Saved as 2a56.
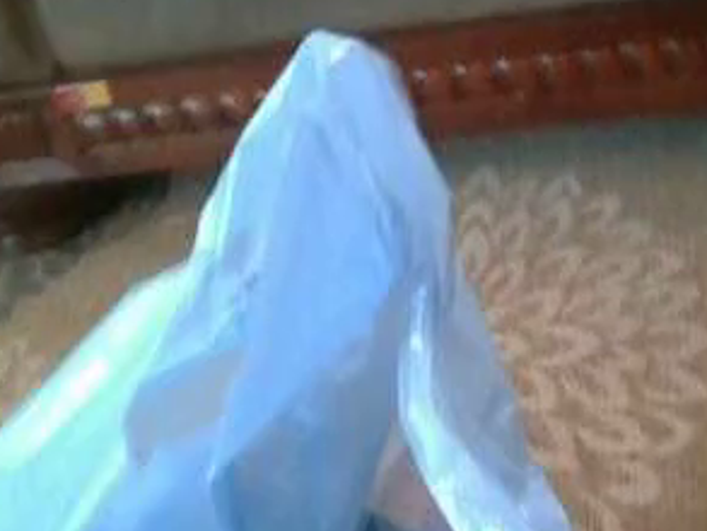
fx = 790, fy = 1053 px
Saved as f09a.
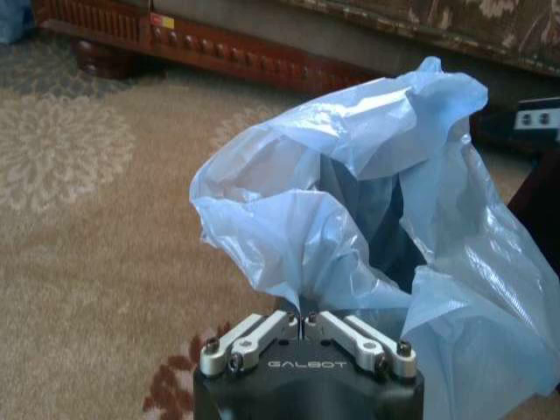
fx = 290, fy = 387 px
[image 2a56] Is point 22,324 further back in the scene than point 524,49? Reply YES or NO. YES.
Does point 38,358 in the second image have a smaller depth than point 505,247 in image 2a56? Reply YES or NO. YES.
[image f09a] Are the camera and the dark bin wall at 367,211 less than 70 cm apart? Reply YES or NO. YES.
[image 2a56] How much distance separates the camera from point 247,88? 81.8 cm.
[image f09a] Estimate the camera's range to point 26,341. 35.6 cm.
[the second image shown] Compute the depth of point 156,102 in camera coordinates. 76.8 cm.
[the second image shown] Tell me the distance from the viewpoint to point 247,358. 12.8 cm.
